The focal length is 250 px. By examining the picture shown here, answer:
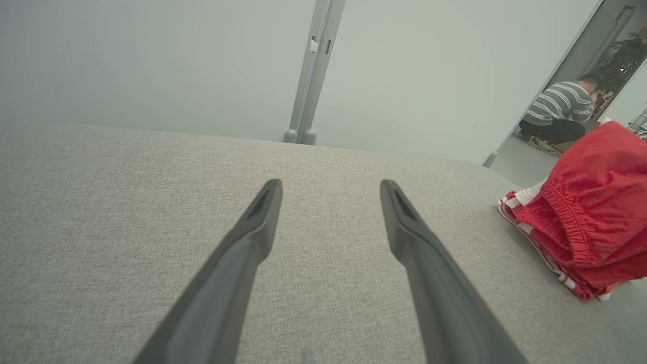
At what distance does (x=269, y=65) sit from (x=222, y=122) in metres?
0.179

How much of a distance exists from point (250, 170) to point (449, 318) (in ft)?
0.887

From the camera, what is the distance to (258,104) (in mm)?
606

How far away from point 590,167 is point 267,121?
60.5cm

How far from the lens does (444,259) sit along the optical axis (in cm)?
7.3

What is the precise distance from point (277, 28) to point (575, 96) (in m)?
2.691

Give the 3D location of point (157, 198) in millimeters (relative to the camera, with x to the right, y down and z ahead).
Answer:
(-155, 23, 225)

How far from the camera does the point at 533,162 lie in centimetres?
200.8

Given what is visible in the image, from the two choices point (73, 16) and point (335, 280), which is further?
point (73, 16)

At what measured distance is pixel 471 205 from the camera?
38.8cm

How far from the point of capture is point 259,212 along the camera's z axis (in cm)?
8.9

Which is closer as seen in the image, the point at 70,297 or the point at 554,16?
the point at 70,297

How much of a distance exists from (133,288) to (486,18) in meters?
0.931

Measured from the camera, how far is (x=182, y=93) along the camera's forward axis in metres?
0.531

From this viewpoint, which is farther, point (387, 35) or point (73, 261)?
point (387, 35)

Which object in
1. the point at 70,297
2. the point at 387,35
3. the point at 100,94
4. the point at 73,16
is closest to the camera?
the point at 70,297

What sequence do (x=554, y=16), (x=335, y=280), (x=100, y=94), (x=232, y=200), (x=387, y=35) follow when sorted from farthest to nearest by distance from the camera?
(x=554, y=16), (x=387, y=35), (x=100, y=94), (x=232, y=200), (x=335, y=280)

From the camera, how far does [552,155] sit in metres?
2.239

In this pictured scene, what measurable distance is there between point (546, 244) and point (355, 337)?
0.294 meters

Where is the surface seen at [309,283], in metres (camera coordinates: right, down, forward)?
(-0.012, 0.091, 0.202)

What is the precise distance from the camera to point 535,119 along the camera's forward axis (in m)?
2.192

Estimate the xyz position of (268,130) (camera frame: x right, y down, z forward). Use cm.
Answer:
(-15.0, -11.7, 66.1)

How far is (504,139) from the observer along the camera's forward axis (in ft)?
3.493
